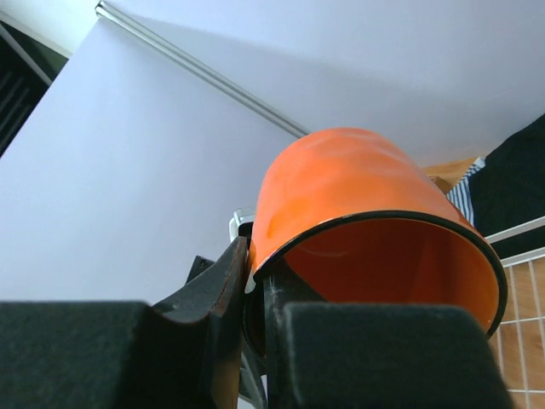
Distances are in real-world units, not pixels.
**Find the distance between the point at (456, 113) and the point at (43, 170). A rough figure will do. Spell it out.**
nine hundred fifty millimetres

**please estimate depth for the point at (428, 68)
A rough figure will do. Spell it out.**
five hundred sixty-three millimetres

**Need the closer of the point at (127, 158) and the point at (456, 113) to the camera.**
the point at (456, 113)

